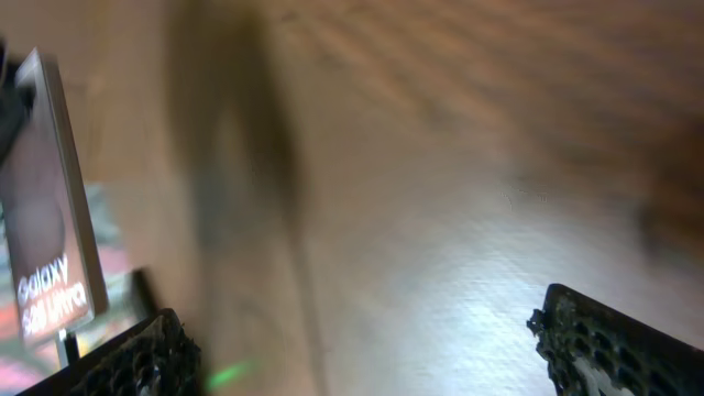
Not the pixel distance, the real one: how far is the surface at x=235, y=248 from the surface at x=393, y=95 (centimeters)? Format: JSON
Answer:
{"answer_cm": 19.6}
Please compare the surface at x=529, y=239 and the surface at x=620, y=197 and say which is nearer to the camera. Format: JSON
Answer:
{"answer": "surface at x=620, y=197"}
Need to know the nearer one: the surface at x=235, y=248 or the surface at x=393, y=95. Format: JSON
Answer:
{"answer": "surface at x=393, y=95"}
